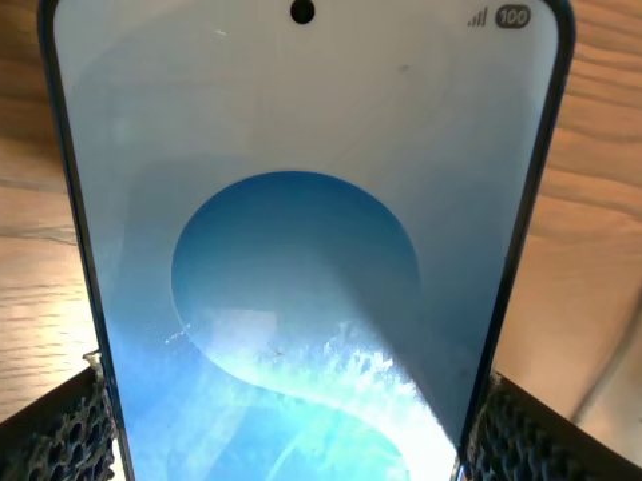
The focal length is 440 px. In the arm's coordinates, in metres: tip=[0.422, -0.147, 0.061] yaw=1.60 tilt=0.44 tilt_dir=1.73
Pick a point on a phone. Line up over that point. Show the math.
Phone: pixel (305, 138)
Where the gripper would land: (294, 394)
Error right in the picture ≈ -0.002 m
Error up in the picture ≈ 0.057 m
Picture right, in the arm's axes = (cos(yaw), sin(yaw)) = (cos(1.60), sin(1.60)) = (-0.029, 1.000)
Picture up, in the arm's axes = (-sin(yaw), cos(yaw)) = (-1.000, -0.029)
Move = error right × picture right + error up × picture up = -0.002 × (-0.029, 1.000) + 0.057 × (-1.000, -0.029) = (-0.057, -0.004) m
Target = tip + move = (0.422, -0.147) + (-0.057, -0.004) = (0.365, -0.151) m
Length of the move = √((-0.057)² + (-0.004)²) = 0.057 m
Already lined up (within 0.02 m)? 0.057 ≥ 0.02, so no
